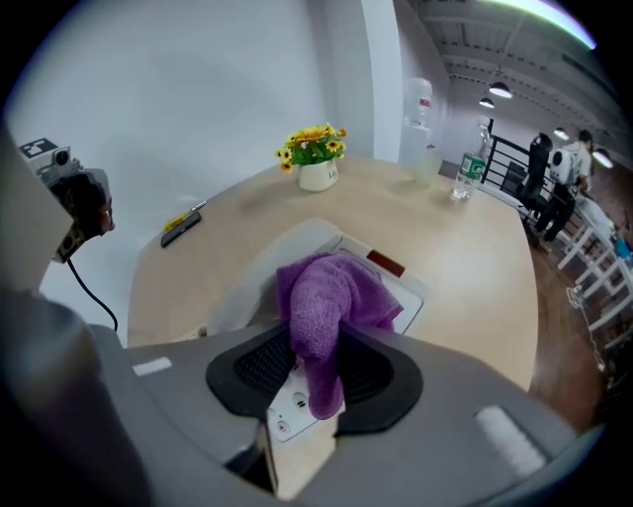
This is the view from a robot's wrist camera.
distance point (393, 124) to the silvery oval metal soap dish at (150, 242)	Not visible.
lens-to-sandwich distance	Not visible.
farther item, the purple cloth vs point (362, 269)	Point (362, 269).
